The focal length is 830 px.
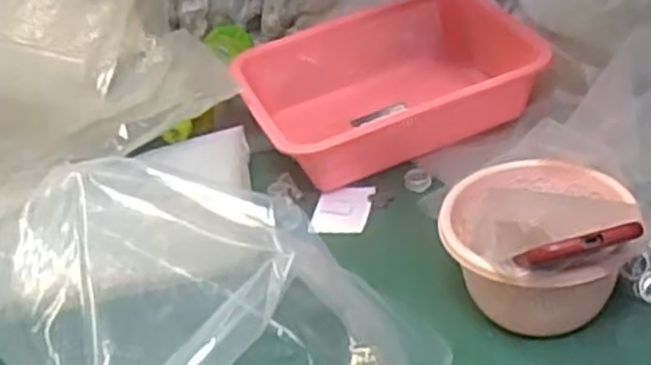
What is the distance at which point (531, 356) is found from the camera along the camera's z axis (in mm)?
621

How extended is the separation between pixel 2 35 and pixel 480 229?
1.958 feet

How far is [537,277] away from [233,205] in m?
0.252

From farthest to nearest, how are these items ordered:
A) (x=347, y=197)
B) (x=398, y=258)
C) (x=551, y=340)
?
(x=347, y=197)
(x=398, y=258)
(x=551, y=340)

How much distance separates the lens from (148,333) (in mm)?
661

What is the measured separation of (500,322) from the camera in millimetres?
626

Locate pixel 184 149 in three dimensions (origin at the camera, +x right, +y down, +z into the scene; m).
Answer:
(-0.137, -0.033, 0.825)

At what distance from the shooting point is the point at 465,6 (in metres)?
0.960

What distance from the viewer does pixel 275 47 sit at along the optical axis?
3.326 ft

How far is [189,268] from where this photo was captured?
668 mm

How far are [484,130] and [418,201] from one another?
0.394 feet

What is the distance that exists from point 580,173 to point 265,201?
0.261 metres

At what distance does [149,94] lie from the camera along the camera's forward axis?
2.920 feet

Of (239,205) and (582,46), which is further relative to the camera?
(582,46)

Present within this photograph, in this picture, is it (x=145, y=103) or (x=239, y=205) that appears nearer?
(x=239, y=205)

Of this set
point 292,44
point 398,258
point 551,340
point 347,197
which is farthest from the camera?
point 292,44

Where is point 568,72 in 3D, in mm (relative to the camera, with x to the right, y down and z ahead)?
(263, -119, 877)

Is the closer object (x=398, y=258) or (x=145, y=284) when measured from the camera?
(x=145, y=284)

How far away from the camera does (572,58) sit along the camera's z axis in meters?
0.873

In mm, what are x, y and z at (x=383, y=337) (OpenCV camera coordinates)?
(43, 113, 607)

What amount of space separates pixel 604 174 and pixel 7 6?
0.703 meters

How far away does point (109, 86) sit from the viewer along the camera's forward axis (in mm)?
912

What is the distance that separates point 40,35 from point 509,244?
22.92 inches
